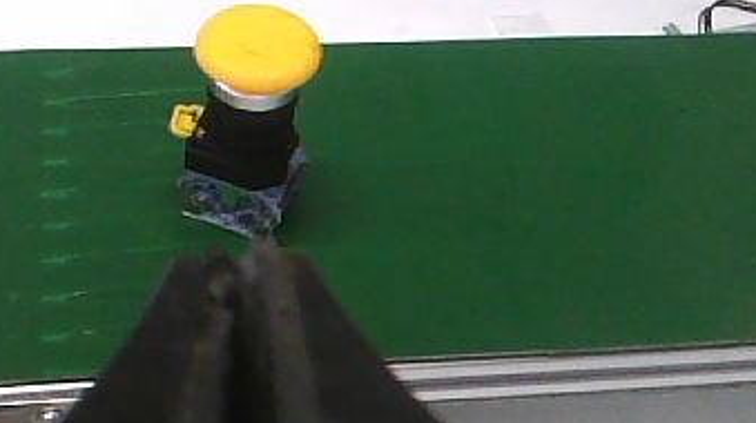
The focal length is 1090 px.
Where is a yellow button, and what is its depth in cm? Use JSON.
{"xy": [250, 47], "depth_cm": 32.8}
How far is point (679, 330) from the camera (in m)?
0.347
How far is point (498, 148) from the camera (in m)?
0.402
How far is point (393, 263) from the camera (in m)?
0.359
